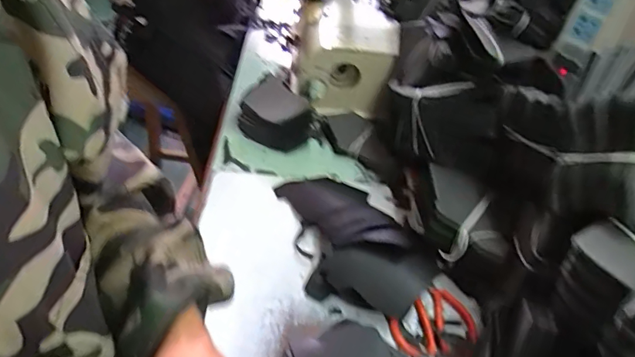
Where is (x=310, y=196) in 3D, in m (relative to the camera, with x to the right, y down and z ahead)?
(-0.011, 0.029, 0.714)

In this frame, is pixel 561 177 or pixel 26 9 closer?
pixel 26 9

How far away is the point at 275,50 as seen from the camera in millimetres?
1022

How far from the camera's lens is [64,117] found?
0.280 meters

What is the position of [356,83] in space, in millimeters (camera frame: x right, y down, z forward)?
(71, -171, 829)

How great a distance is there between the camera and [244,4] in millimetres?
1134

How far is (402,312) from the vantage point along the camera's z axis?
23.27 inches

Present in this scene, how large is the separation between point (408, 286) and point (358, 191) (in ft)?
0.653

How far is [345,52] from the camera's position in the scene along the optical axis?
0.800 meters

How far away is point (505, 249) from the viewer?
1.831 feet

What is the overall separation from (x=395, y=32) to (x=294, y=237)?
44.1 cm

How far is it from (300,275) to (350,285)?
80 millimetres

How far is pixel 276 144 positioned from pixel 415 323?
38.2 cm

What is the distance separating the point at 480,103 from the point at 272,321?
1.254 feet

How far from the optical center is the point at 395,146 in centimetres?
79.4

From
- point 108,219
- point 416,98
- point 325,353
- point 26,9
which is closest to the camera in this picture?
point 26,9

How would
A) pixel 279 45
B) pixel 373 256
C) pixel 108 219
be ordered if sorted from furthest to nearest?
pixel 279 45, pixel 373 256, pixel 108 219

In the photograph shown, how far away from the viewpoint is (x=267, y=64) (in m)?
0.998

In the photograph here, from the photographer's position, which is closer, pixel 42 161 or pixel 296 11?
pixel 42 161

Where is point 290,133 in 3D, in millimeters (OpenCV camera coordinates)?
(-46, -77, 791)

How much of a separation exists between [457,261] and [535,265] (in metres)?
0.100

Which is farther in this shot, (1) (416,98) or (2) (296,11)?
(2) (296,11)

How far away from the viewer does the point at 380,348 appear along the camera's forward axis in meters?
0.542
